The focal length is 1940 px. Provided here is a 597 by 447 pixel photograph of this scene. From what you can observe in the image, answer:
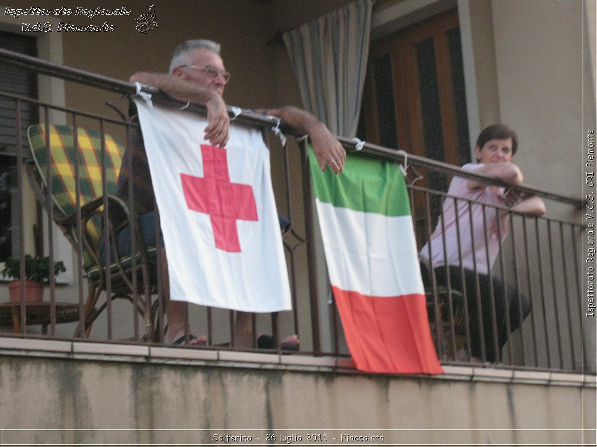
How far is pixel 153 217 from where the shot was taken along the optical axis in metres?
7.75

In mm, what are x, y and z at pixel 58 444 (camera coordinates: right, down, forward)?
(-753, 694, 6086)

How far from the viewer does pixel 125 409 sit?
21.2 ft

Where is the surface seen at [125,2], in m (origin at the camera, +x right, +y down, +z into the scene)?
(-1.22, -1.56, 13.66)

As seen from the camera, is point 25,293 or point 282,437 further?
point 25,293

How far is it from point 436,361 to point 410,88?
5.62m

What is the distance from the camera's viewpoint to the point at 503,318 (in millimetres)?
10477

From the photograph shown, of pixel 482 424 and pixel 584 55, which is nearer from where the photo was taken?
pixel 482 424

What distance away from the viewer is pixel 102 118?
7.20m

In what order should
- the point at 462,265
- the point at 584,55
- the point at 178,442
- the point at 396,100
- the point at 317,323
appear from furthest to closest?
the point at 396,100
the point at 584,55
the point at 462,265
the point at 317,323
the point at 178,442

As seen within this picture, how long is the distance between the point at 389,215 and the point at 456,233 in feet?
4.27

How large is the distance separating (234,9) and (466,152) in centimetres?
256

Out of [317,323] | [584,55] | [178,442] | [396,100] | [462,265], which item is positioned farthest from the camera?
[396,100]

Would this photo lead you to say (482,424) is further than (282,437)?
Yes

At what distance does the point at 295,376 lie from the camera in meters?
7.64

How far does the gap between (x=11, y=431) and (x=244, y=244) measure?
1931 mm

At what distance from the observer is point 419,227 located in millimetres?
13344

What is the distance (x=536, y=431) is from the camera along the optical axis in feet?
32.0

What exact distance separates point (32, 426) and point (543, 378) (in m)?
4.65

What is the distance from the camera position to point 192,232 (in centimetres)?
723

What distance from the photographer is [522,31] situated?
41.0 feet

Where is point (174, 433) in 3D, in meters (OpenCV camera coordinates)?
(-0.43, 0.73, 6.70)

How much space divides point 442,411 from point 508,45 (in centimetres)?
442
